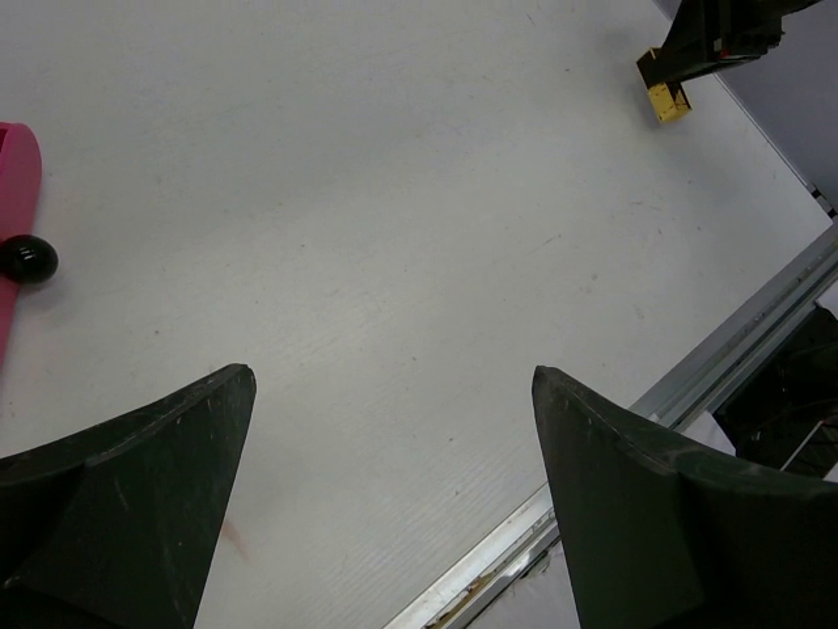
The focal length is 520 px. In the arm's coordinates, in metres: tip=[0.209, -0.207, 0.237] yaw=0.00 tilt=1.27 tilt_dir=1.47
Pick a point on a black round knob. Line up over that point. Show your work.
Black round knob: pixel (28, 256)
Where the gripper would land: (304, 458)
Offset right in the picture ~ -0.175 m
Offset up in the picture ~ 0.105 m
Picture right, in the arm's axes = (cos(yaw), sin(yaw)) = (cos(0.00), sin(0.00)) = (1.000, 0.000)
Picture up, in the arm's axes = (-sin(yaw), cos(yaw)) = (0.000, 1.000)
Move = offset right * picture right + offset up * picture up = -0.175 * (1.000, 0.000) + 0.105 * (0.000, 1.000) = (-0.175, 0.105) m
Target = tip + move = (0.209, -0.207) + (-0.175, 0.105) = (0.034, -0.102) m
Length of the move = sqrt((-0.175)**2 + 0.105**2) = 0.204 m
Lined up to begin with (within 0.02 m)? 0.204 >= 0.02, so no
